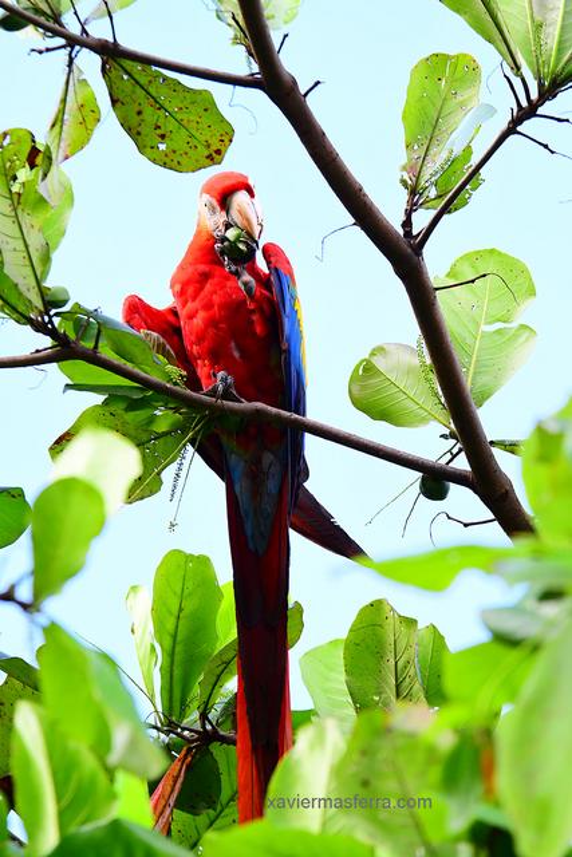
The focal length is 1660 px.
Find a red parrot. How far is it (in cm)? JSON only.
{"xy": [247, 457], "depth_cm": 248.1}
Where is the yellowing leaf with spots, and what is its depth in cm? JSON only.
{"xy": [166, 117], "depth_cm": 193.9}
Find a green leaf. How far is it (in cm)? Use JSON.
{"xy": [184, 626], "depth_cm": 194.3}
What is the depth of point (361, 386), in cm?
193.3
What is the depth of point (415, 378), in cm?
191.9
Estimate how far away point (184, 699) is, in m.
1.952
